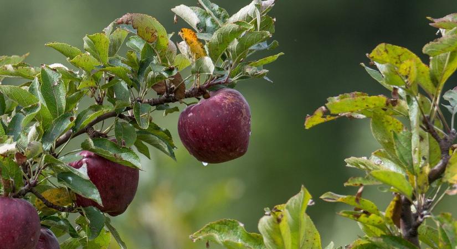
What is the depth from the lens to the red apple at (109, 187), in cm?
407.5
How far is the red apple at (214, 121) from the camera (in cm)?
411.8
